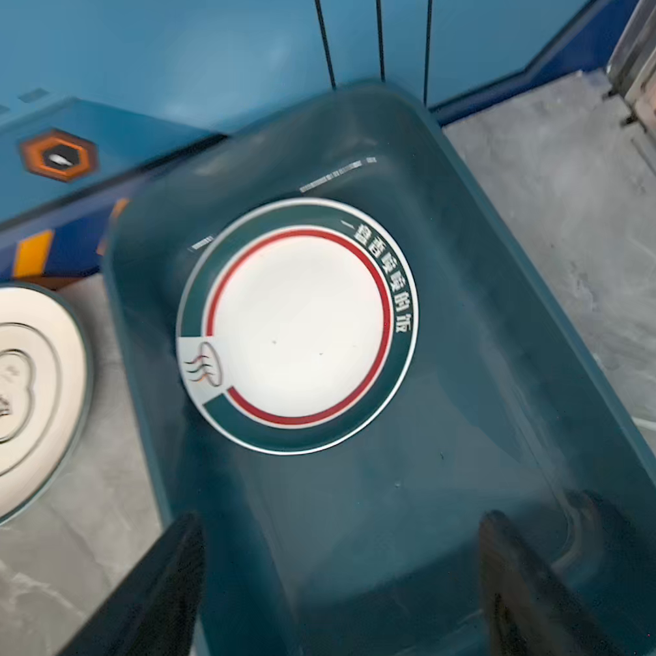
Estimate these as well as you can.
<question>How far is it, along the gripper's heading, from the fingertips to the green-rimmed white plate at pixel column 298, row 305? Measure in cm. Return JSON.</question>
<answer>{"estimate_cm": 23.1}</answer>
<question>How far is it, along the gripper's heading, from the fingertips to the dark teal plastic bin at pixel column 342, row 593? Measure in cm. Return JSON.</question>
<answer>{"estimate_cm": 10.6}</answer>
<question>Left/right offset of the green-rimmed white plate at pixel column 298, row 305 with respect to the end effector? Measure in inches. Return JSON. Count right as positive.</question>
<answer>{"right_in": -1.3}</answer>
